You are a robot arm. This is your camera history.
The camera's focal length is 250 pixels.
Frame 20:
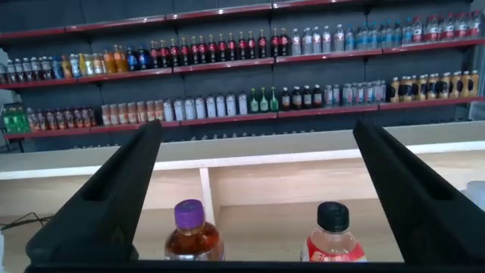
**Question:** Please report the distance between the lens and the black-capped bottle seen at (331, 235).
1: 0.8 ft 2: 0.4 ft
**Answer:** 1

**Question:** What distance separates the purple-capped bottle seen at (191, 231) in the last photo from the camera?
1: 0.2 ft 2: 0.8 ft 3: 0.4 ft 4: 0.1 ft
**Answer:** 2

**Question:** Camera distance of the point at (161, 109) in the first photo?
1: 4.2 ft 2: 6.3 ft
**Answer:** 2

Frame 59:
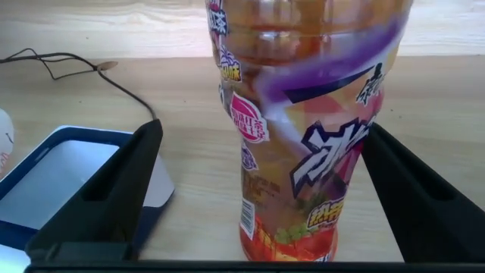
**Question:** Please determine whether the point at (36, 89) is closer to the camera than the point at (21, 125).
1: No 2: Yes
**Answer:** 1

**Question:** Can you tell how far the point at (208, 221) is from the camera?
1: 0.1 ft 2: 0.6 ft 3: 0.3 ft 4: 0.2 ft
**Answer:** 2

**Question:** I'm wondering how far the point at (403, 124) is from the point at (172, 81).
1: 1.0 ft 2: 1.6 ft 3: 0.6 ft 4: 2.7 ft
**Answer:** 1

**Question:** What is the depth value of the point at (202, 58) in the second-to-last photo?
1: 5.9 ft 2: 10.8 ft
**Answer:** 1

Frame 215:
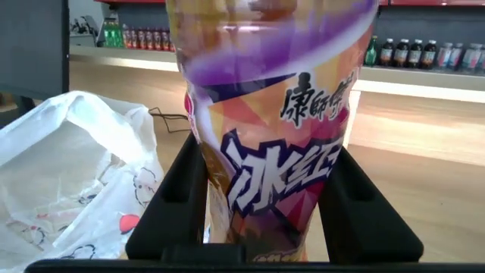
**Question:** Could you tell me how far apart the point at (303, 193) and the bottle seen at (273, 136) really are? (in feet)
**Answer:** 0.1 ft.

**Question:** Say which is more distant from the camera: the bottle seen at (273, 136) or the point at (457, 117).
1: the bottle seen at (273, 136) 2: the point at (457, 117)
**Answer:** 2

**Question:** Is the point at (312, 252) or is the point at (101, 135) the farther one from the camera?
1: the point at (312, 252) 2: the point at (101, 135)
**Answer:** 2

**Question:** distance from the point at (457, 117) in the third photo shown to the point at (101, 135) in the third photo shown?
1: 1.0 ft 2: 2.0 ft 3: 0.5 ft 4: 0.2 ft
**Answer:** 2

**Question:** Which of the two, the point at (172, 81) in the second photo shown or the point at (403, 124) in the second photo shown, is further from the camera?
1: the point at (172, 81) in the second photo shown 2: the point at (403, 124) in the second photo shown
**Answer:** 1

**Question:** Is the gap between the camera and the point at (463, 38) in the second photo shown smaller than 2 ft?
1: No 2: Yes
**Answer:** 2

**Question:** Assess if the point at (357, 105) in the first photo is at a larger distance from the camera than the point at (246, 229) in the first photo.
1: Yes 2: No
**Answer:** 1

